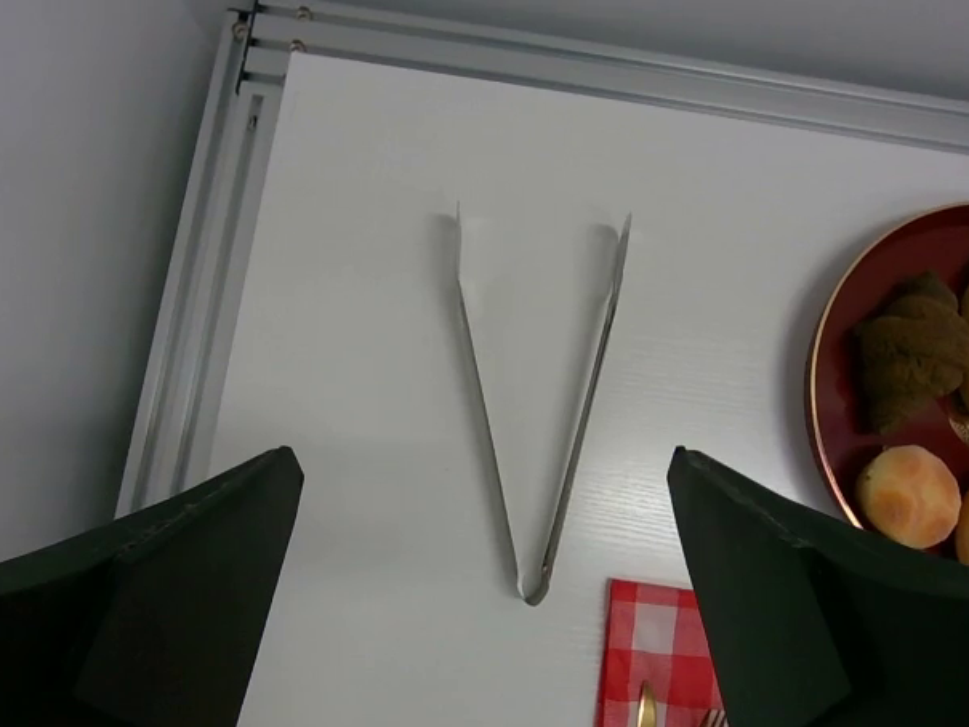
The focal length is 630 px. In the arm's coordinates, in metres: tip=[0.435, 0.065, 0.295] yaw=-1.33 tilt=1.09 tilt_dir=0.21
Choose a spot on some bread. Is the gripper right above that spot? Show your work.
Bread: at (907, 489)
Going straight down, the gripper lands at: (473, 502)
Error right in the image ≈ 0.282 m
Error up in the image ≈ 0.005 m
Image right, in the arm's axes = (cos(yaw), sin(yaw)) = (cos(-1.33), sin(-1.33)) = (0.238, -0.971)
Image up, in the arm's axes = (-sin(yaw), cos(yaw)) = (0.971, 0.238)
Move = error right · image right + error up · image up = 0.282 · (0.238, -0.971) + 0.005 · (0.971, 0.238) = (0.072, -0.273) m
New position = tip + move = (0.435, 0.065) + (0.072, -0.273) = (0.507, -0.208) m
Length of the move = √(0.072² + (-0.273)²) = 0.282 m
Lined up (within 0.02 m)? 0.282 ≥ 0.02, so no
